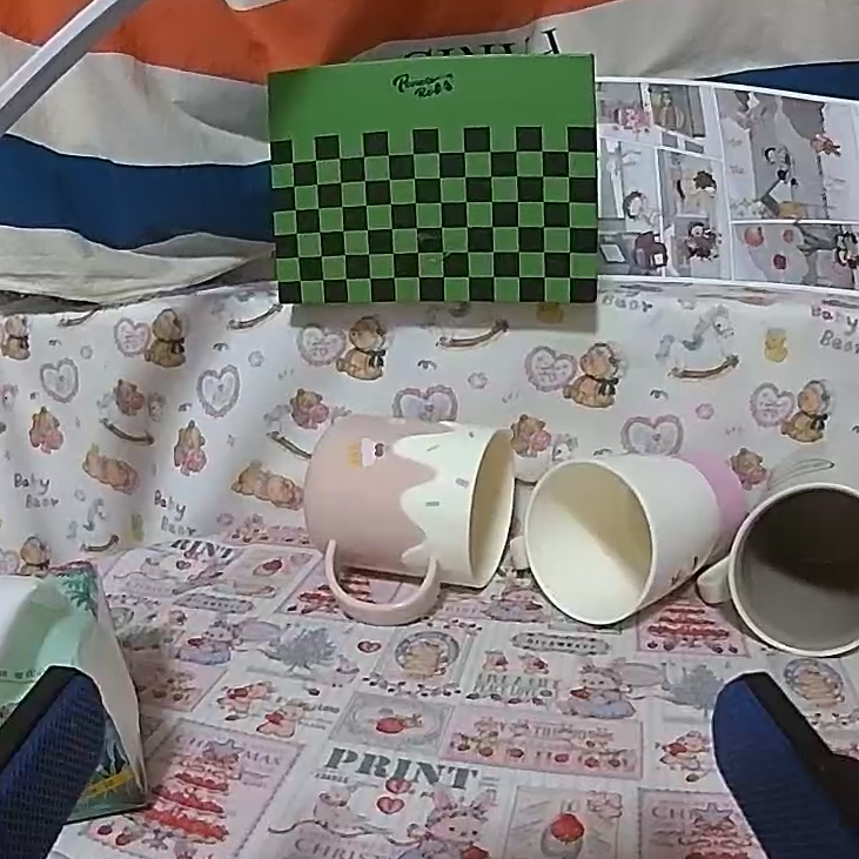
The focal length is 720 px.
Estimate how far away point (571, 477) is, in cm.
33.8
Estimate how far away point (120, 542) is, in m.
0.487
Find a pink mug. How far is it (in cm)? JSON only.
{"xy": [403, 500], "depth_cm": 34.2}
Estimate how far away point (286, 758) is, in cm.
24.5
